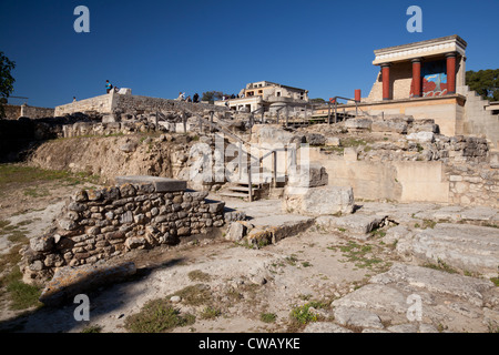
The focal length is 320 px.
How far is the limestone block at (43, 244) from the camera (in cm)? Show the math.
Edge pixels: (29, 243), (54, 243)
Physical span ≈ 37.8 cm
Span in the image = 54 − 29 = 25 px
Distance = focal length × physical span / span in the image = 320 × 37.8 / 25 = 483.8 cm
